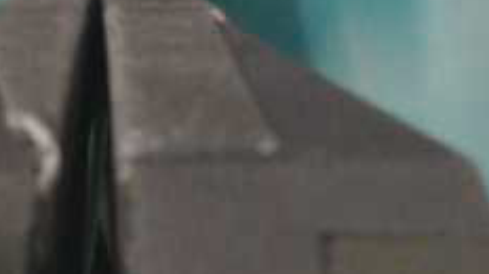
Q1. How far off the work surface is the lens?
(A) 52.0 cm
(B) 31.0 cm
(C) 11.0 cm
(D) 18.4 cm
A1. (D)

